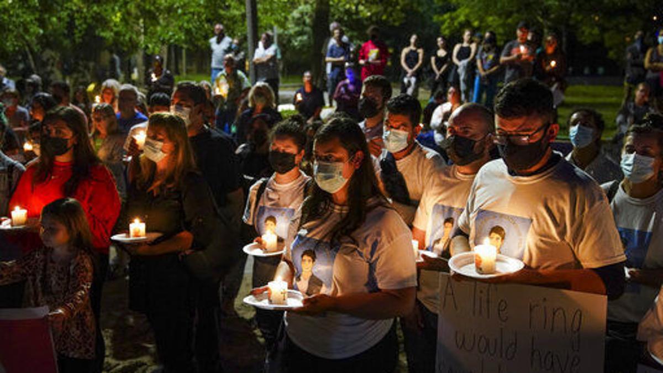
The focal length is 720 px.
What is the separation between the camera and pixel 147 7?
19.5 m

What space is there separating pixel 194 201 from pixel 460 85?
15.3 metres

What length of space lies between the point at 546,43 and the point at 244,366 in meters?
10.4

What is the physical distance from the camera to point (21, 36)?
19344 mm

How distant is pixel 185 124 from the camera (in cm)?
560

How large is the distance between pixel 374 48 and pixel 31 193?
39.6 ft

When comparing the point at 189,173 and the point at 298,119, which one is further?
the point at 298,119

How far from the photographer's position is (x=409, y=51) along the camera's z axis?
61.8 feet

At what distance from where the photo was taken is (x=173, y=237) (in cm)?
476

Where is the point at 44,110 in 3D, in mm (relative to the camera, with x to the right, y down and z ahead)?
(-3883, -1031, 9719)

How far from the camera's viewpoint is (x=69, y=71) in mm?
25219

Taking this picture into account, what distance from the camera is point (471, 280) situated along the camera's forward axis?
328 cm

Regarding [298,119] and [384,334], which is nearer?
[384,334]

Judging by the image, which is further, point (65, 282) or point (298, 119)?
point (298, 119)

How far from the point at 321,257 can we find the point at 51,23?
18.4 meters

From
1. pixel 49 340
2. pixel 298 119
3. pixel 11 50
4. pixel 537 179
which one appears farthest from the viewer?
pixel 11 50

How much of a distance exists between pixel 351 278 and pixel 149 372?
9.95 feet

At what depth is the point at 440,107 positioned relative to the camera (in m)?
12.5

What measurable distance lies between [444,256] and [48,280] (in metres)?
2.50

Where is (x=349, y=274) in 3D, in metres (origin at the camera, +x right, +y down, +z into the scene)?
(0.08, 0.41, 3.34)

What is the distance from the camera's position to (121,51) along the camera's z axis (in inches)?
1223

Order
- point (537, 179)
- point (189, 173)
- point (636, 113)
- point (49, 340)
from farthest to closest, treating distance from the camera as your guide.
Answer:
point (636, 113) > point (189, 173) > point (49, 340) > point (537, 179)

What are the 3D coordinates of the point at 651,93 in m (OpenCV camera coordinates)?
(5.91, -1.73, 13.28)
